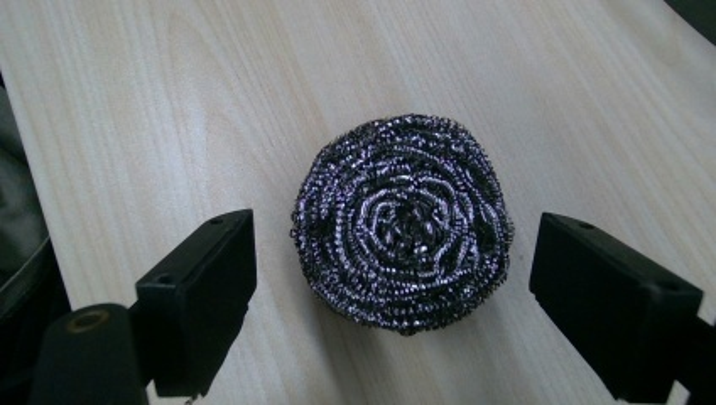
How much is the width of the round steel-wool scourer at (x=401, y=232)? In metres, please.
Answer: 0.053
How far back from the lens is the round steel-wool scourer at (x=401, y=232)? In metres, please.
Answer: 0.089
